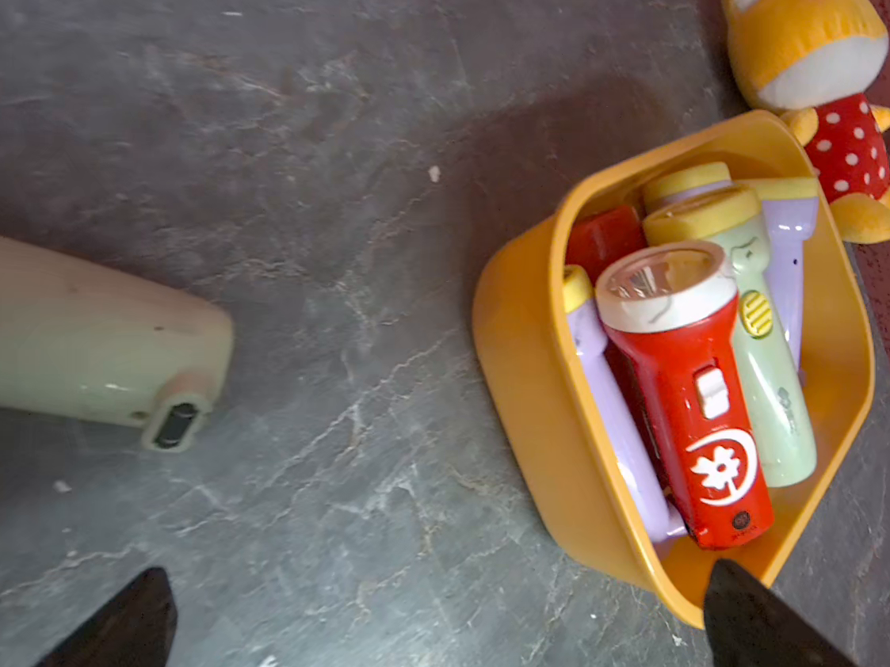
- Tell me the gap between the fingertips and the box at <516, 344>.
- 0.112m.
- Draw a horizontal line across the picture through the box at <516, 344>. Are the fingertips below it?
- Yes.
